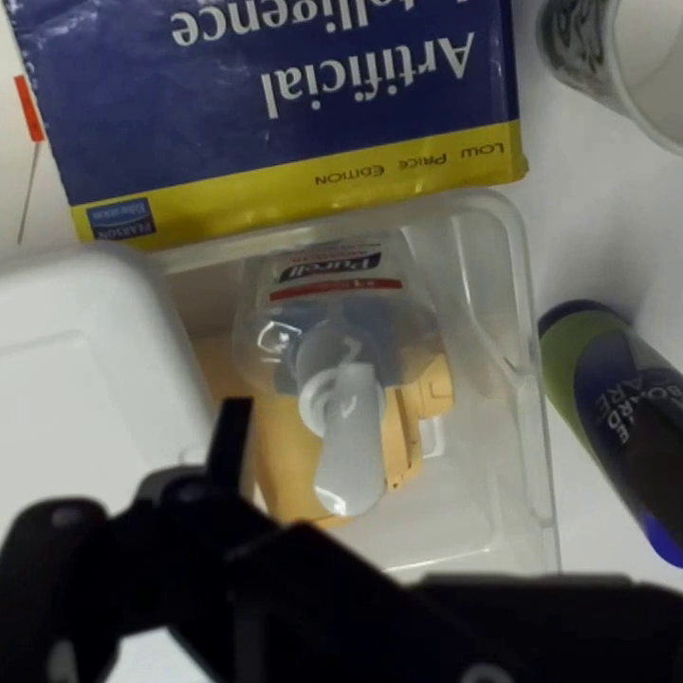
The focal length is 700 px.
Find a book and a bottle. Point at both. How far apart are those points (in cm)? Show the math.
Book: pixel (247, 115), depth: about 27.0 cm
Bottle: pixel (335, 333), depth: about 21.3 cm
Gap in the image plane: about 9.1 cm
Depth gap = 27.0 - 21.3 = 5.7 cm
Total distance = sqrt(gap in the image plane^2 + depth gap^2) = sqrt(9.1^2 + 5.7^2) = 10.7 cm
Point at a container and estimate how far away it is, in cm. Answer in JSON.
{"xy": [466, 520], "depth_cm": 39.0}
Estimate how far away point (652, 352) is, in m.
0.30
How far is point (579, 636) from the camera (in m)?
0.09
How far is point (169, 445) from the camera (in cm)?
23.1
